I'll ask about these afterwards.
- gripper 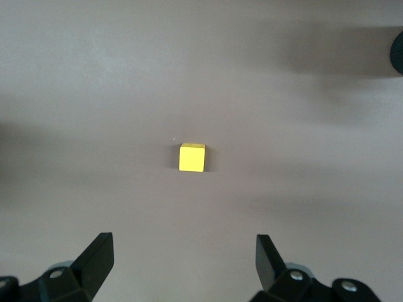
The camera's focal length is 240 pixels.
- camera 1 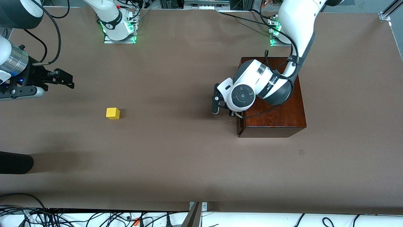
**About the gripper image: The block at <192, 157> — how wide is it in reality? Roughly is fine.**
My estimate is 5 cm.

